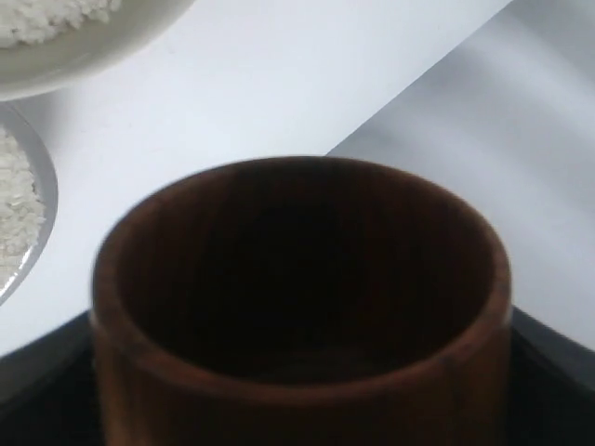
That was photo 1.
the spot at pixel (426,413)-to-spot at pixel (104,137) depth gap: 189 millimeters
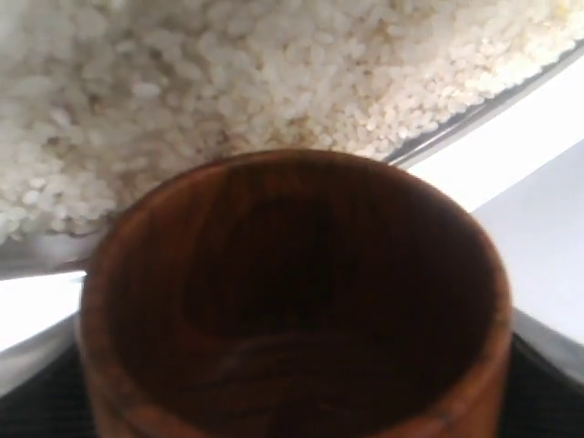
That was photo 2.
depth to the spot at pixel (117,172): 96 millimeters
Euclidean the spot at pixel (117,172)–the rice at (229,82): 31 millimeters
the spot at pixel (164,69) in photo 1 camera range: 241 millimeters
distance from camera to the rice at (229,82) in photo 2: 89 millimeters
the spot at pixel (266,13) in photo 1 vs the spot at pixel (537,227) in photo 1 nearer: the spot at pixel (266,13) in photo 1
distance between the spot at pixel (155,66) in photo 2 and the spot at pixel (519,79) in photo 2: 93 millimeters
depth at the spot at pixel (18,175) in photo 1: 176 millimeters
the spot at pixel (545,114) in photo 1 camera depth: 591 millimeters
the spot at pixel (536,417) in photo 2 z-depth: 77 millimeters
